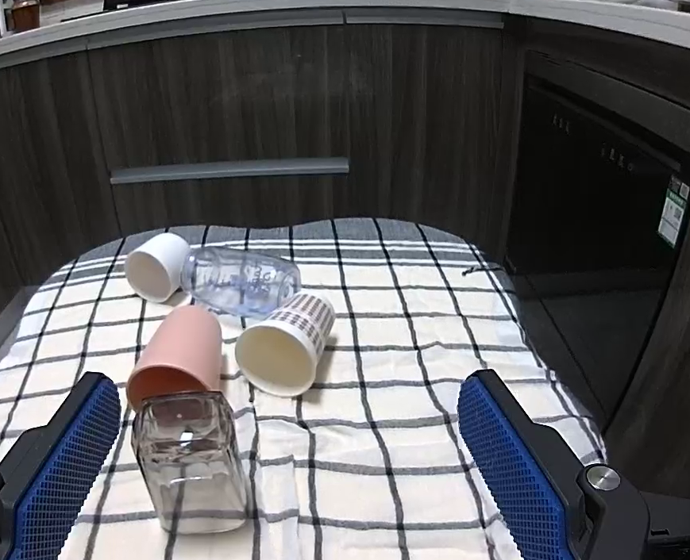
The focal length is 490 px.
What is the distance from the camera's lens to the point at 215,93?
3.297ft

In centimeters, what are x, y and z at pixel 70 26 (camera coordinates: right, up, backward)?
(-60.9, 57.0, -86.6)

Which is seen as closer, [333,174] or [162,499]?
[162,499]

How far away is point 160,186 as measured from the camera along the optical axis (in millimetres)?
1117

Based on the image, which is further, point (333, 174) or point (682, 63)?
point (333, 174)

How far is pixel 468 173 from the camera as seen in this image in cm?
113.5

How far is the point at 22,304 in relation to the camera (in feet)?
4.120

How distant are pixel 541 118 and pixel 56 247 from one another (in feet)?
4.157

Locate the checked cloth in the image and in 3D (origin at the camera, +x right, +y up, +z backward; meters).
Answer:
(360, 493), at (0.015, -0.157, -0.335)

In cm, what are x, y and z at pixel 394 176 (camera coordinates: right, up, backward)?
(11.9, 24.3, -113.6)

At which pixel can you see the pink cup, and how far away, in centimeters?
[175,358], 35.9 centimeters

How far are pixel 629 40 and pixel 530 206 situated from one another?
50.5 cm

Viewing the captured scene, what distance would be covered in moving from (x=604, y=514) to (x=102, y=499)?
355 millimetres

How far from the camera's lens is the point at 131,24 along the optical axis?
883mm

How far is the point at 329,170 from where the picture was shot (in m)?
1.123

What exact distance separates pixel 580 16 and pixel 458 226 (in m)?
0.643

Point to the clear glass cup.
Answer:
(190, 462)

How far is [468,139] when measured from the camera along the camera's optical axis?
3.572 ft

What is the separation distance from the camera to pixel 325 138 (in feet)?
3.540

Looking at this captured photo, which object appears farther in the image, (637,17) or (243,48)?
(243,48)
